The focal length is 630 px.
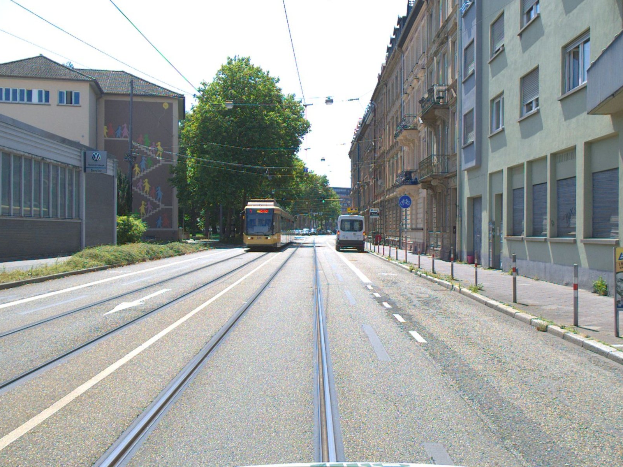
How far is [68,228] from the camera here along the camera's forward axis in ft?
113

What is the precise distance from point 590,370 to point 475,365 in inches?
52.2

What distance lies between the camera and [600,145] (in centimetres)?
1520

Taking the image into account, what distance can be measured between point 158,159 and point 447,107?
3864 cm

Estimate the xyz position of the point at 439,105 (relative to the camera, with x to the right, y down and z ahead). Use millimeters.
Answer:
(6429, -6108, 31336)

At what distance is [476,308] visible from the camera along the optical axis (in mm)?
13056

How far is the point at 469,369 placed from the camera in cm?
719

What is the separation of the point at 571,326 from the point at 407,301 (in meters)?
4.71

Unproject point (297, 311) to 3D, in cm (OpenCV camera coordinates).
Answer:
(-28, 143, 1213)

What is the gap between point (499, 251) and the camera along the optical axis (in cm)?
2380

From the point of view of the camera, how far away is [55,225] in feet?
107

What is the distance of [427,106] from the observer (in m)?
33.1

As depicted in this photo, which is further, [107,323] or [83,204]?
[83,204]

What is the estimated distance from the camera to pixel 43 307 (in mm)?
12444

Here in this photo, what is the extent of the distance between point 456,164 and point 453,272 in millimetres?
9116

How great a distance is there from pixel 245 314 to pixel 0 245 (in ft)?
63.8

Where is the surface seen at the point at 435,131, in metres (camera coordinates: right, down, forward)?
(6.86, -5.37, 34.59)

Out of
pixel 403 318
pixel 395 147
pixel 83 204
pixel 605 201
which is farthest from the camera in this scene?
pixel 395 147

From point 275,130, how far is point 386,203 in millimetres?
12065

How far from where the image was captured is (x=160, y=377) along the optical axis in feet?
21.5

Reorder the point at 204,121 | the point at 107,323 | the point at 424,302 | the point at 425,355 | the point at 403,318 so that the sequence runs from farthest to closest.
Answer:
the point at 204,121 > the point at 424,302 > the point at 403,318 > the point at 107,323 > the point at 425,355

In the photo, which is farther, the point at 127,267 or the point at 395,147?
the point at 395,147

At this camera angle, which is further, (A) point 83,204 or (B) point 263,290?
(A) point 83,204
